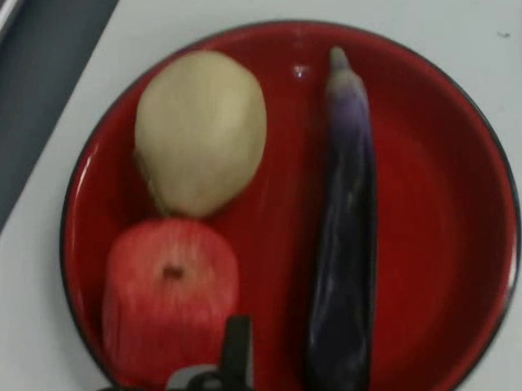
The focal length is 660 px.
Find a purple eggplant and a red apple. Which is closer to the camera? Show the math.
Purple eggplant: pixel (344, 260), depth ~ 34.7 cm
Red apple: pixel (170, 294), depth ~ 31.0 cm
Compare the depths: 31.0 < 34.7
Closer to the camera: red apple
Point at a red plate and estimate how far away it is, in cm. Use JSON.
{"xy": [441, 206], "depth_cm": 37.5}
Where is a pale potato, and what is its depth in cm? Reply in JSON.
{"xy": [199, 130], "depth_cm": 34.6}
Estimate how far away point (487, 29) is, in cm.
41.9
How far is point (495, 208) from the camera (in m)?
0.352
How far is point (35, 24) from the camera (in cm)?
44.7
